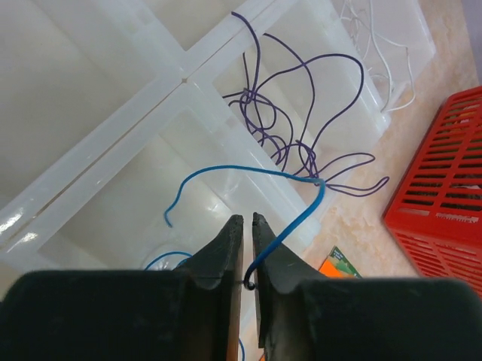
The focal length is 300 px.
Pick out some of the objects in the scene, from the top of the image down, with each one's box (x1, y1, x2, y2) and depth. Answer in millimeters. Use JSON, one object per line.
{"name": "white plastic bin", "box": [190, 0, 390, 217], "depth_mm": 215}
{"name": "white plastic bin", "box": [332, 0, 436, 109], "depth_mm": 285}
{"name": "white plastic bin", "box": [96, 0, 273, 78], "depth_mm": 240}
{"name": "purple cable", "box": [223, 12, 389, 197], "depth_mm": 268}
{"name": "white plastic bin", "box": [6, 85, 319, 269], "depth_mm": 215}
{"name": "red plastic basket", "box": [384, 86, 482, 296], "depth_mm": 332}

